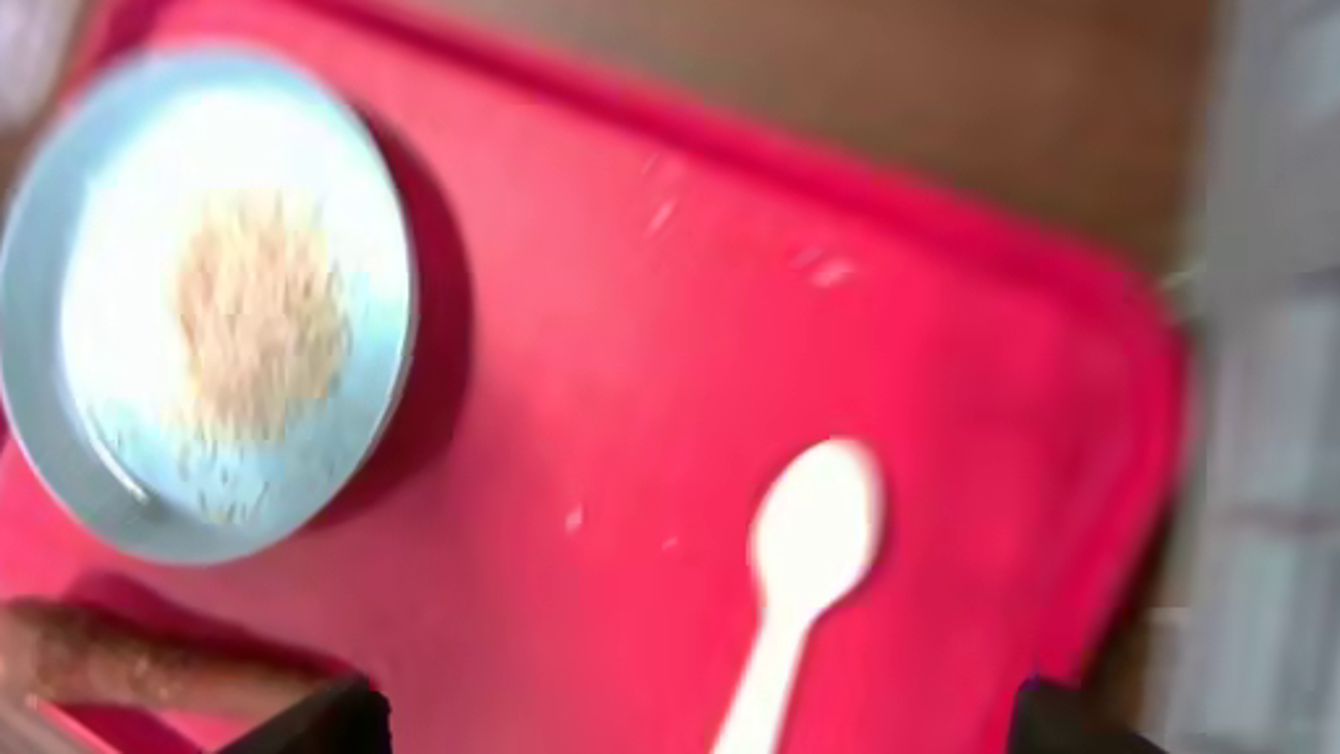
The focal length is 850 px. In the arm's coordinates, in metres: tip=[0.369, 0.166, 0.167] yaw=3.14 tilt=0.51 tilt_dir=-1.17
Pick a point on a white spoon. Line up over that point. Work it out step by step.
White spoon: pixel (817, 524)
Spot straight below the gripper: (818, 541)
Error right in the picture ~ 0.000 m
Error up in the picture ~ 0.005 m
Picture right, in the arm's axes = (cos(yaw), sin(yaw)) = (cos(3.14), sin(3.14)) = (-1.000, 0.002)
Picture up, in the arm's axes = (-sin(yaw), cos(yaw)) = (-0.002, -1.000)
Move = error right * picture right + error up * picture up = 0.000 * (-1.000, 0.002) + 0.005 * (-0.002, -1.000) = (0.000, -0.005) m
Goal = tip + move = (0.369, 0.166) + (0.000, -0.005) = (0.369, 0.161) m
Distance to move = sqrt(0.000**2 + (-0.005)**2) = 0.005 m
Already lined up (within 0.02 m)? 0.005 < 0.02, so yes
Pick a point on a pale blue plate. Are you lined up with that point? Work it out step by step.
Pale blue plate: pixel (213, 119)
Spot straight below the gripper: (818, 541)
Error right in the picture ~ -0.224 m
Error up in the picture ~ 0.150 m
Picture right, in the arm's axes = (cos(yaw), sin(yaw)) = (cos(3.14), sin(3.14)) = (-1.000, 0.002)
Picture up, in the arm's axes = (-sin(yaw), cos(yaw)) = (-0.002, -1.000)
Move = error right * picture right + error up * picture up = -0.224 * (-1.000, 0.002) + 0.150 * (-0.002, -1.000) = (0.224, -0.150) m
Goal = tip + move = (0.369, 0.166) + (0.224, -0.150) = (0.593, 0.016) m
Distance to move = sqrt(0.224**2 + (-0.150)**2) = 0.270 m
Lined up (within 0.02 m)? 0.270 >= 0.02, so no
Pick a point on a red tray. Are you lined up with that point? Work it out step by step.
Red tray: pixel (713, 299)
Spot straight below the gripper: (818, 541)
Error right in the picture ~ -0.034 m
Error up in the picture ~ 0.076 m
Picture right, in the arm's axes = (cos(yaw), sin(yaw)) = (cos(3.14), sin(3.14)) = (-1.000, 0.002)
Picture up, in the arm's axes = (-sin(yaw), cos(yaw)) = (-0.002, -1.000)
Move = error right * picture right + error up * picture up = -0.034 * (-1.000, 0.002) + 0.076 * (-0.002, -1.000) = (0.034, -0.076) m
Goal = tip + move = (0.369, 0.166) + (0.034, -0.076) = (0.403, 0.090) m
Distance to move = sqrt(0.034**2 + (-0.076)**2) = 0.083 m
Lined up (within 0.02 m)? 0.083 >= 0.02, so no
